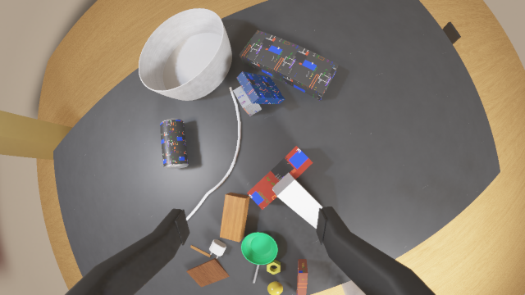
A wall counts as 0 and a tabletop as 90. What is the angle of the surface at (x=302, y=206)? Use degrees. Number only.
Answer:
57
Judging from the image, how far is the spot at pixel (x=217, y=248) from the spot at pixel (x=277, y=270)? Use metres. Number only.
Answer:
0.16
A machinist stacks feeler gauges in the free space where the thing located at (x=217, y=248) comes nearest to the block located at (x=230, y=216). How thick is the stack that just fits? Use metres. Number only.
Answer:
0.03
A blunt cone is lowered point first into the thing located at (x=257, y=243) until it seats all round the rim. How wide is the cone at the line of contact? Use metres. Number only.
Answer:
0.08
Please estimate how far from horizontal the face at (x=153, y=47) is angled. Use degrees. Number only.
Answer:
85
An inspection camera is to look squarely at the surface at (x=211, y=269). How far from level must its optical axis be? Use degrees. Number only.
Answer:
80
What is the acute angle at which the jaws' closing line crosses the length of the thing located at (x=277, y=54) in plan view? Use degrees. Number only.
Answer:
33
